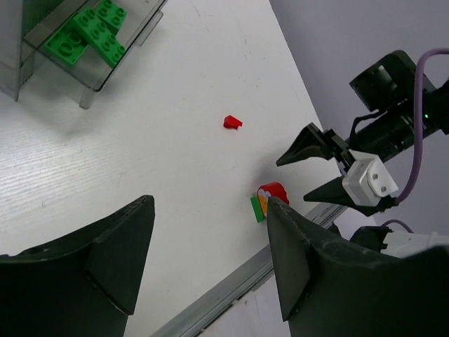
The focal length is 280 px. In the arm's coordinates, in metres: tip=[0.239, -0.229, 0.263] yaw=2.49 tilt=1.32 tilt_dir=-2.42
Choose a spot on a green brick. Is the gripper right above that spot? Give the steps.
Green brick: pixel (86, 22)
Where the gripper would land: (90, 241)
Gap right in the picture ≈ -0.065 m
Gap up in the picture ≈ 0.224 m
Picture right, in the arm's axes = (cos(yaw), sin(yaw)) = (cos(2.49), sin(2.49)) = (-0.795, 0.606)
Picture up, in the arm's axes = (-sin(yaw), cos(yaw)) = (-0.606, -0.795)
Move = gap right × picture right + gap up × picture up = -0.065 × (-0.795, 0.606) + 0.224 × (-0.606, -0.795) = (-0.084, -0.217) m
Target = tip + move = (0.239, -0.229) + (-0.084, -0.217) = (0.155, -0.446) m
Length of the move = √((-0.084)² + (-0.217)²) = 0.233 m
Lined up (within 0.02 m)? 0.233 ≥ 0.02, so no
